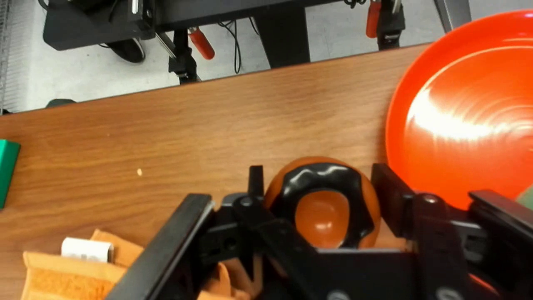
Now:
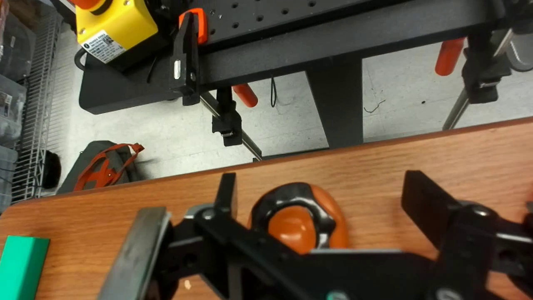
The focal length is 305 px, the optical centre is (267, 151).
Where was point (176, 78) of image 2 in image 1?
[134, 13]
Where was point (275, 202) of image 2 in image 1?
moved
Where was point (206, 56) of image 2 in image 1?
[163, 1]
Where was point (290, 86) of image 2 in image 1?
[254, 54]
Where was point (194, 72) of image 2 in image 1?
[150, 10]
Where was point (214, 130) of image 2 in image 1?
[170, 70]
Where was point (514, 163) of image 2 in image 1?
[379, 79]
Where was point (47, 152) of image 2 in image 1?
[2, 111]
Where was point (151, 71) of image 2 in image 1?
[113, 11]
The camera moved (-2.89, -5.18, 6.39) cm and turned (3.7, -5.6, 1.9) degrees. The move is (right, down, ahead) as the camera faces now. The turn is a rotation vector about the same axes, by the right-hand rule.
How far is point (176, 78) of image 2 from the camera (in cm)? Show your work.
Same point in image 1: (134, 13)
Lens distortion: small
Without the rotation = (134, 13) rotated by (-3.7, 5.6, -1.9) degrees = (167, 44)
Shift in y = 44 - 78 = -34 px
Pixels from centre = 44 - 151 = -107 px
Depth = (focal length * move down - pixels from centre * move ahead) / shift = (305 * (-5.18) - (-107) * 6.39) / (-34) = (-1579.9 - (-683.73)) / (-34) = -896.17 / (-34) = 26.4 cm
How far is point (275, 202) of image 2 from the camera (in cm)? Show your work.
Same point in image 1: it moved, so can't triangulate
Depth by eye: about 16.9 cm
